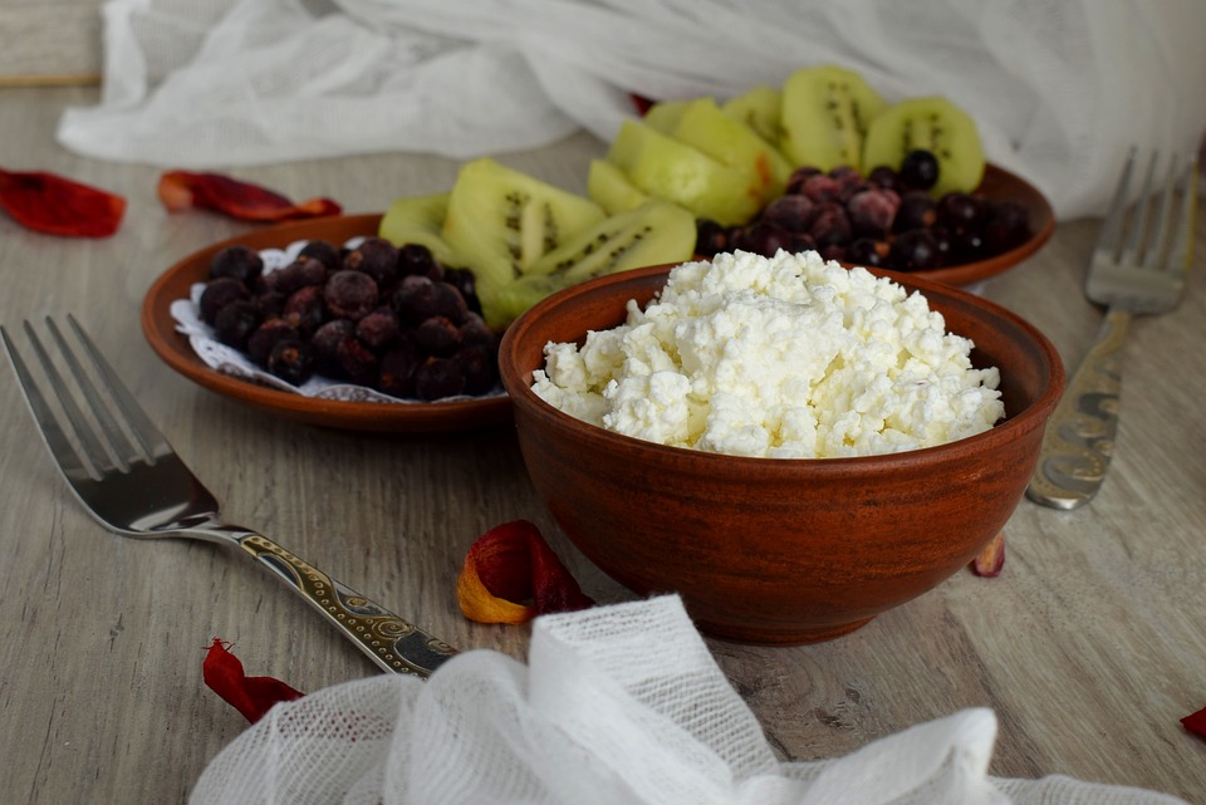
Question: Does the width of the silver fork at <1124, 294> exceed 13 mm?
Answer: yes

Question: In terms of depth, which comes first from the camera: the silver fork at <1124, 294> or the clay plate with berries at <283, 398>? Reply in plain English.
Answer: It's the clay plate with berries.

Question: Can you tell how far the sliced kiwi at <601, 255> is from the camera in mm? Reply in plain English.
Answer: Close to 533 mm.

